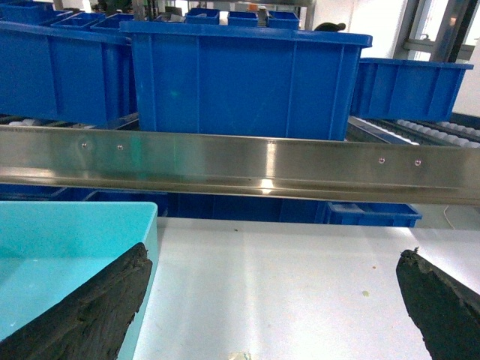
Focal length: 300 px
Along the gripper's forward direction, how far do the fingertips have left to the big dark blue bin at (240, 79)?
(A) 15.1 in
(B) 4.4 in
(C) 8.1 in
A
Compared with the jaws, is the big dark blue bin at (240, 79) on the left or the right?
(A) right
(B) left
B
